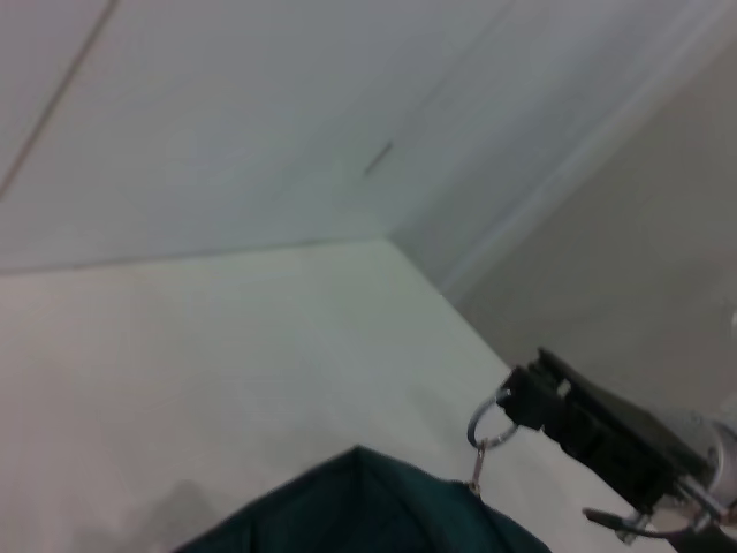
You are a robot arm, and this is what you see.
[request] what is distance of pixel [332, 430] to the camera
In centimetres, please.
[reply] Roughly 56.0 centimetres.
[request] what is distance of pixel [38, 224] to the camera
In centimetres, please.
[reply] Roughly 42.8 centimetres.
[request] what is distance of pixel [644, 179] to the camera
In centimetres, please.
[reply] Roughly 153.4 centimetres.
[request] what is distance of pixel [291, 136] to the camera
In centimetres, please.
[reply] Roughly 53.1 centimetres.
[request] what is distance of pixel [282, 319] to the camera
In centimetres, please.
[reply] Roughly 62.4 centimetres.
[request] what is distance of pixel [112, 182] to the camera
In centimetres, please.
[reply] Roughly 44.0 centimetres.
